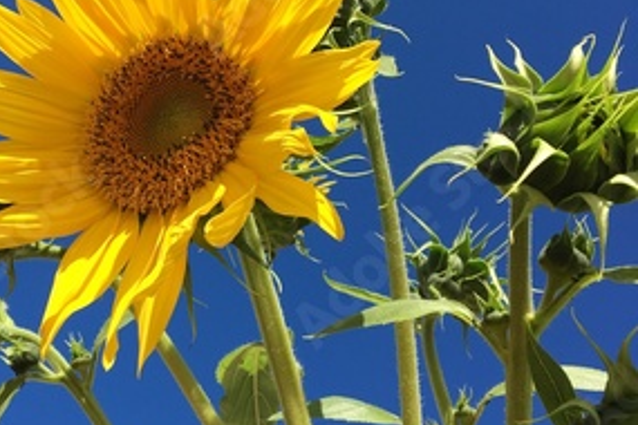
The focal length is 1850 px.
Operator: the brown flower center broader than 0.14 m
Robot: No.
